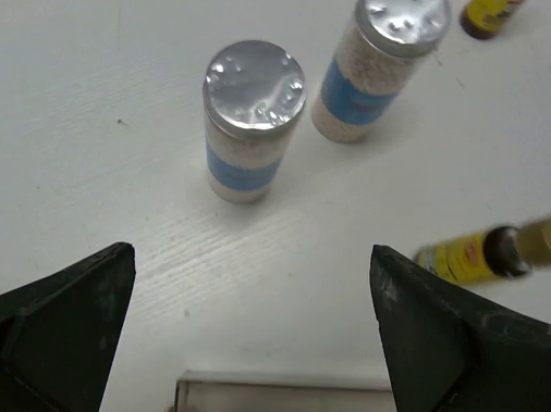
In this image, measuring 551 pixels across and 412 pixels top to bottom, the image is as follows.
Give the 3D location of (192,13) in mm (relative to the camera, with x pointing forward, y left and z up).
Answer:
(417, 82, 190)

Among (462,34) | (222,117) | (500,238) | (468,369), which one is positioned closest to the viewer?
(468,369)

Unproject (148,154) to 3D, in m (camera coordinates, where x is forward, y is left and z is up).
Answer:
(0.373, 0.112, 0.045)

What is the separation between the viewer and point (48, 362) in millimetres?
94

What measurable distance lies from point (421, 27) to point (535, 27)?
293mm

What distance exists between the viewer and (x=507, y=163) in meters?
0.418

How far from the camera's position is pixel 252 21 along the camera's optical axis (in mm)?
423

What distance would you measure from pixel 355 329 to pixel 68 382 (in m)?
0.286

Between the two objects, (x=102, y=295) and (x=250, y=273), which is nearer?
(x=102, y=295)

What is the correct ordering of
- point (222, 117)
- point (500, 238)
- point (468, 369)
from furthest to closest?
point (500, 238)
point (222, 117)
point (468, 369)

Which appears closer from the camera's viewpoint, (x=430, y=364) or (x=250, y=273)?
(x=430, y=364)

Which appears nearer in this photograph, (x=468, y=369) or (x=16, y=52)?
(x=468, y=369)

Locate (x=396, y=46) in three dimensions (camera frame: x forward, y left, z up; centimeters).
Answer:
(26.5, -7.5, 9.9)

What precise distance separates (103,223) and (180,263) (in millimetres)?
72

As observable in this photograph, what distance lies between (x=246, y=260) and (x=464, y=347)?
0.955 ft

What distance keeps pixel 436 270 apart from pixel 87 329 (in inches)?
11.17

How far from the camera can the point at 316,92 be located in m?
0.411

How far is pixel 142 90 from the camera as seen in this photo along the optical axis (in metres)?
0.389

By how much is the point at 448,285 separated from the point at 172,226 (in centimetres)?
28.6

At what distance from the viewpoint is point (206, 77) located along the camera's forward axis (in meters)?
0.236

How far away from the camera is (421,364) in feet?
0.320

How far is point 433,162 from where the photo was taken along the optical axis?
408 millimetres

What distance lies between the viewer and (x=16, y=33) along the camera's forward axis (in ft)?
1.272
